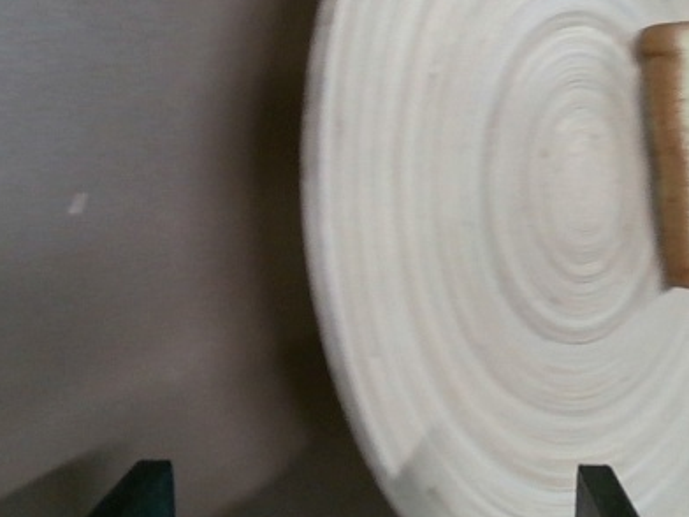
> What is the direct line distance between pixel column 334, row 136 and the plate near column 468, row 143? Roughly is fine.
~8 cm
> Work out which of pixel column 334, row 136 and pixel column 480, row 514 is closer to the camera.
pixel column 334, row 136
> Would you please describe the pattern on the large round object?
It has a pattern of concentric rings, like a coil spiralling out from the centre.
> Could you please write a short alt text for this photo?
A close-up from a gripper camera shows part of a round, pale plate with a piece of bread at its right side, on a grey-brown surface.
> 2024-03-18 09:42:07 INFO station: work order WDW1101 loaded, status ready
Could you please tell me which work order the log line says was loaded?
WDW1101
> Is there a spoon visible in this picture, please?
No, there is no spoon to be seen in the picture.
